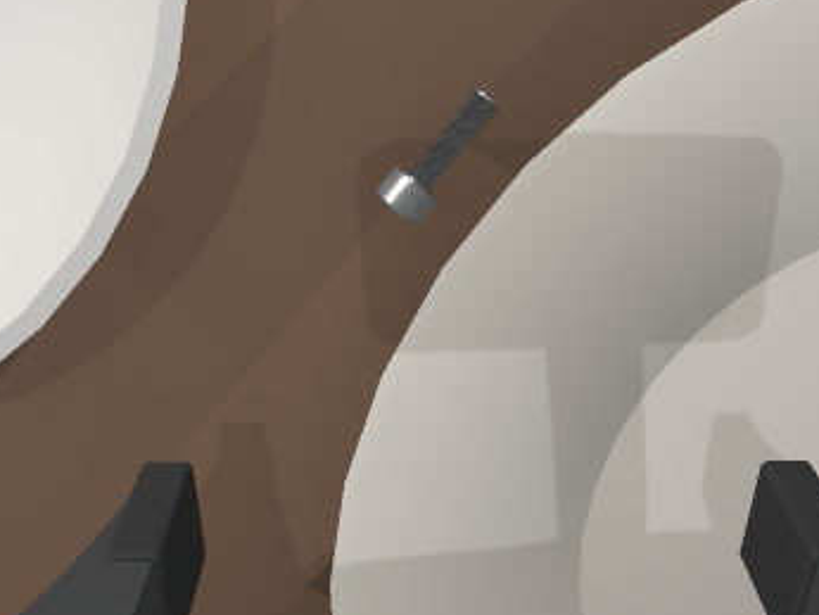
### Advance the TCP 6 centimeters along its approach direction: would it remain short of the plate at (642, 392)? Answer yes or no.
No

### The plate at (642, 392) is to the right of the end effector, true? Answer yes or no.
Yes

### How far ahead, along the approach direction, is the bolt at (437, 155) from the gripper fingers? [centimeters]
3.9

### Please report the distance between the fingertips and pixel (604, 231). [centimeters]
5.2

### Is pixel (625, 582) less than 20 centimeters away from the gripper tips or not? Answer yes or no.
Yes

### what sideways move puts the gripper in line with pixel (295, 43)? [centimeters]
left by 2.9

